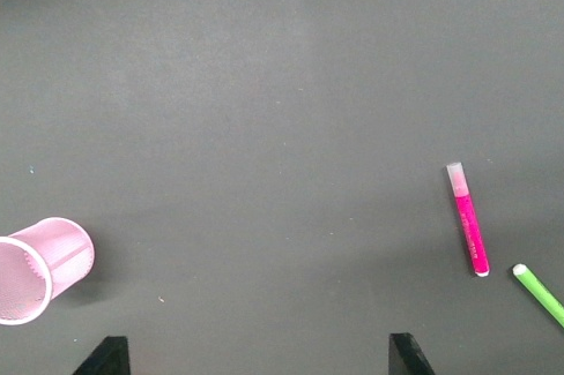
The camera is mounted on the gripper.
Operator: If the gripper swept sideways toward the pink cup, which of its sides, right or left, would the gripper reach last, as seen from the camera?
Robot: left
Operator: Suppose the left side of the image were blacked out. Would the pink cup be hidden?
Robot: yes
